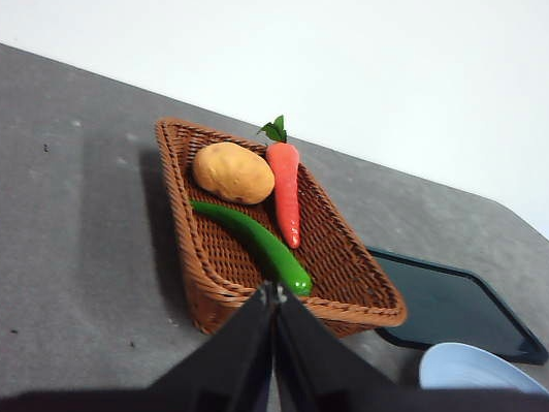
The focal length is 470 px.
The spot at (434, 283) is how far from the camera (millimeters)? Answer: 608 mm.
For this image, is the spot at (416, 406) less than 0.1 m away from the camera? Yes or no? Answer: Yes.
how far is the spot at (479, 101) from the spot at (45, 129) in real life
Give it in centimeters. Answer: 81.6 cm.
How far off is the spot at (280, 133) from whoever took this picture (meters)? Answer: 0.570 m.
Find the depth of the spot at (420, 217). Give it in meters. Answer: 0.808 m.
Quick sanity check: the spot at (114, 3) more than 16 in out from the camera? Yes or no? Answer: Yes.
